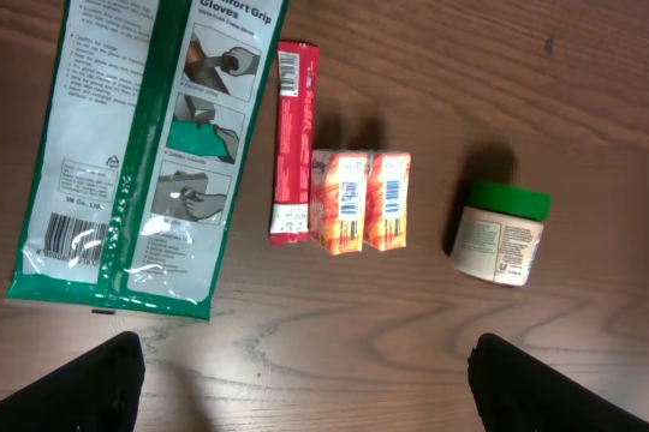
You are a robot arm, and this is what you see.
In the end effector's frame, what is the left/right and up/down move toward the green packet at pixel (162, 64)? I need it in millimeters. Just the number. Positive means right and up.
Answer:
[-94, 50]
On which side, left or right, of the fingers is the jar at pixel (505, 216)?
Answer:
right
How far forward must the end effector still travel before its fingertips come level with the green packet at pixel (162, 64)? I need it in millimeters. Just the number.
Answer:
208
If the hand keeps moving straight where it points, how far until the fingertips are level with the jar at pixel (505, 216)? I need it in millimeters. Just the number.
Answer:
219
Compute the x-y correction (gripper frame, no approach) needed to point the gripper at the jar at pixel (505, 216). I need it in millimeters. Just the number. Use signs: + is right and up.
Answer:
[167, -69]
